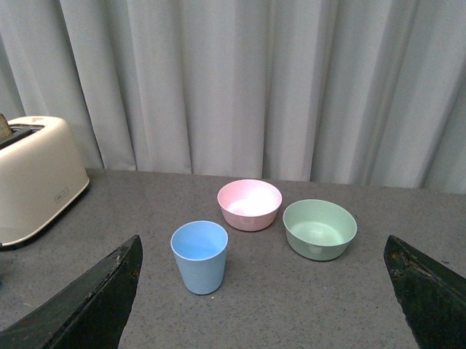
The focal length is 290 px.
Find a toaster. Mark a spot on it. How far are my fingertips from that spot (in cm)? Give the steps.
Where the fingertips would meet: at (256, 243), depth ≈ 10.0 cm
Toaster: at (42, 171), depth ≈ 51.5 cm
Ahead = object depth − fingertip depth = 51.5 − 10.0 = 41.5 cm
Right of the fingertips ≈ -35.0 cm
Down from the fingertips ≈ -3.5 cm
Straight-line distance = √(ahead² + right² + down²) = √(41.5² + (-35.0)² + (-3.5)²) = 54.4 cm
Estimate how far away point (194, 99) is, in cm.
62.1
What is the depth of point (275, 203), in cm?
55.3
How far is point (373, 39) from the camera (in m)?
0.529
